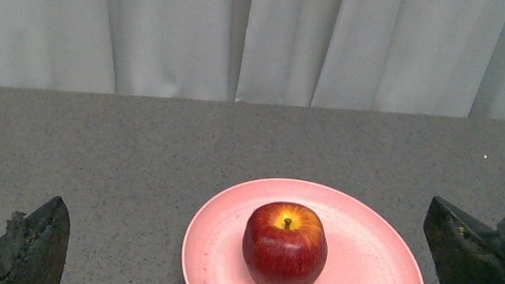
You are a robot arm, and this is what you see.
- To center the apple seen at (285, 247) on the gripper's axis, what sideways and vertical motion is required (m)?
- Move the gripper 0.059 m to the right and 0.196 m down.
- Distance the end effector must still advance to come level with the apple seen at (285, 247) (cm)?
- Around 18.4 cm to go.
